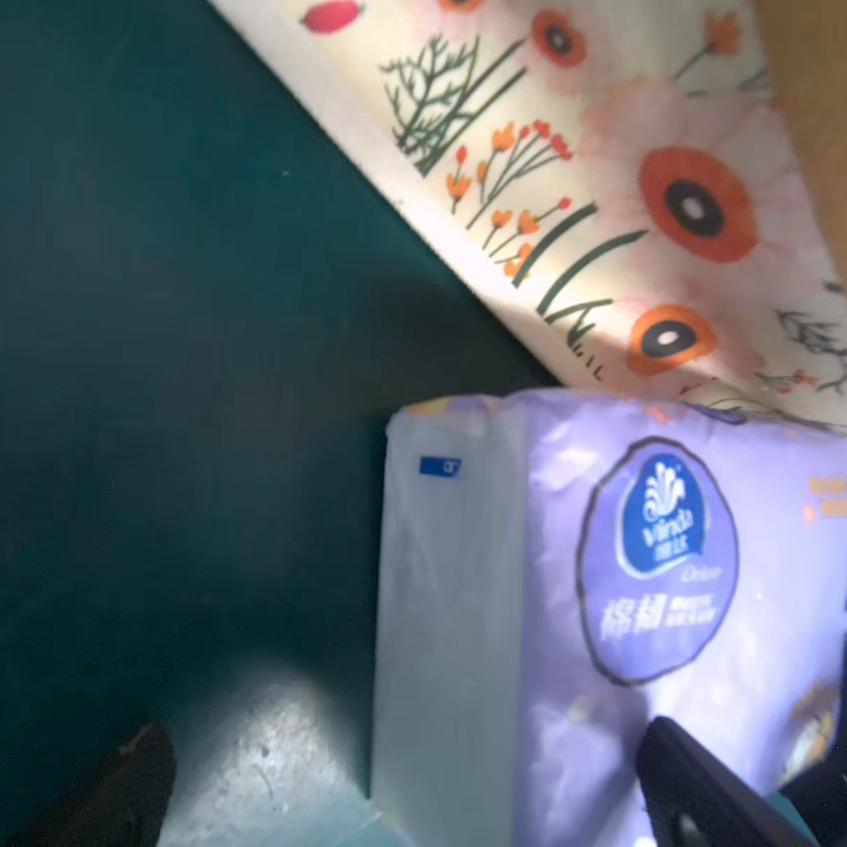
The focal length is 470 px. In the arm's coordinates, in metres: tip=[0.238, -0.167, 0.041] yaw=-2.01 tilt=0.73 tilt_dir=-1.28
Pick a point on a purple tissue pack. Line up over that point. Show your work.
Purple tissue pack: pixel (615, 577)
Where the gripper would land: (347, 652)
Offset right in the picture ≈ 0.027 m
Offset up in the picture ≈ 0.025 m
Picture right, in the arm's axes = (cos(yaw), sin(yaw)) = (cos(-2.01), sin(-2.01)) = (-0.425, -0.905)
Picture up, in the arm's axes = (-sin(yaw), cos(yaw)) = (0.905, -0.425)
Move = offset right × picture right + offset up × picture up = 0.027 × (-0.425, -0.905) + 0.025 × (0.905, -0.425) = (0.011, -0.035) m
New position = tip + move = (0.238, -0.167) + (0.011, -0.035) = (0.249, -0.202) m
Distance to move = √(0.011² + (-0.035)²) = 0.037 m
Lined up already (within 0.02 m)? 0.037 ≥ 0.02, so no
